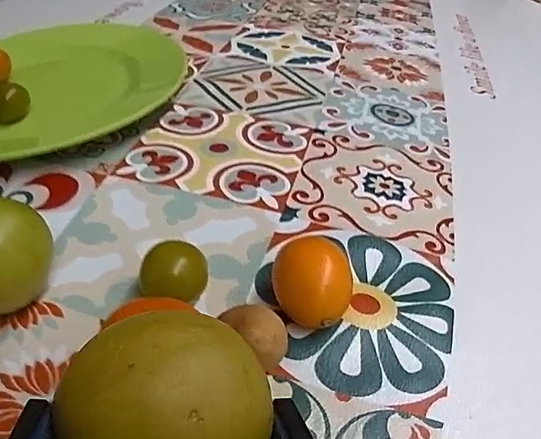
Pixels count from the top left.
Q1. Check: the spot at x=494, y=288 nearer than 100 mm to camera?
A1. No

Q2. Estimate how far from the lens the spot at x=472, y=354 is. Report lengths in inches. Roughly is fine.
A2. 8 in

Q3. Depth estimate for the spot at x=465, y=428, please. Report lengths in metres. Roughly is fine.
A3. 0.17 m

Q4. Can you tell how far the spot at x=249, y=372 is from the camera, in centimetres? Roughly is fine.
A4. 11 cm

